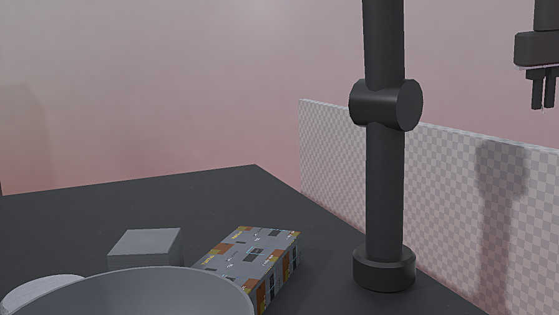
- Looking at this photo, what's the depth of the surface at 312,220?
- 0.745 m
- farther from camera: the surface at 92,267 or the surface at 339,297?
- The surface at 92,267
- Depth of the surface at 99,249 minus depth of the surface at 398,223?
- 0.150 m
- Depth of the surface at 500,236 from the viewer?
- 0.602 m
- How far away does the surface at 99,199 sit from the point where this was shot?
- 0.893 m
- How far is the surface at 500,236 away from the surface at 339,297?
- 0.234 m
